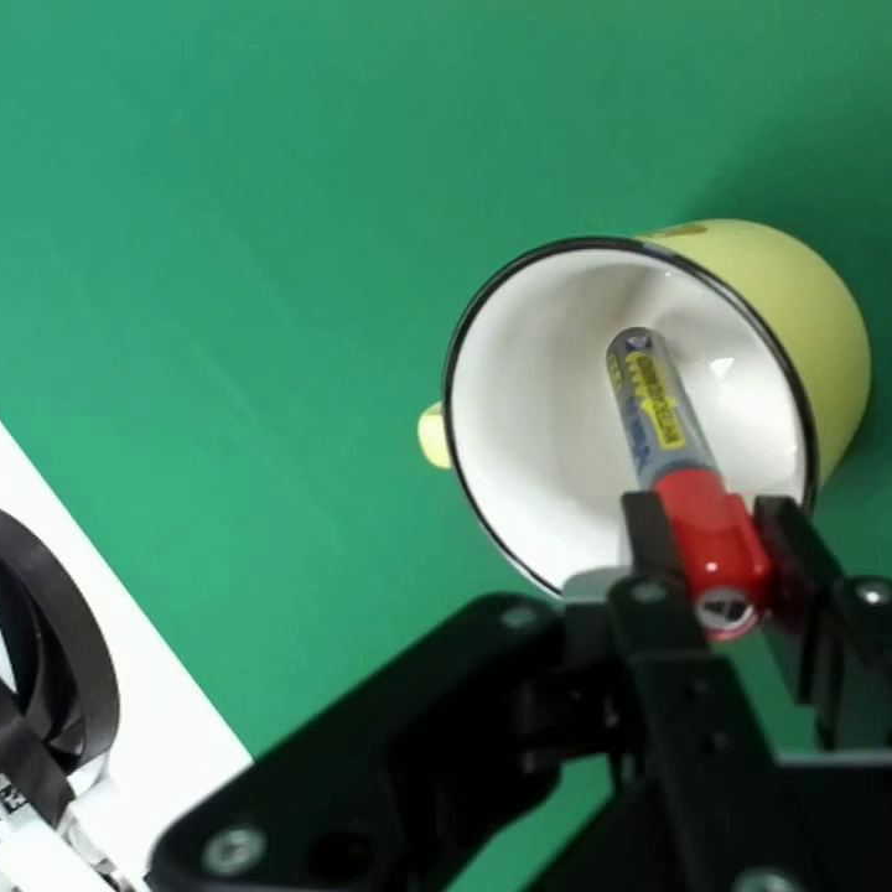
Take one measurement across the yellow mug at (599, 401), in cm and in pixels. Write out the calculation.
True size ~ 12.6 cm
Opposite edges: (430, 460), (859, 313)
Size in pixels = sqrt((859 - 430)**2 + (460 - 313)**2) = 453 px
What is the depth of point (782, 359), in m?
0.19
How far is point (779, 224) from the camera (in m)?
0.26
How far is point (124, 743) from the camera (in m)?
0.61
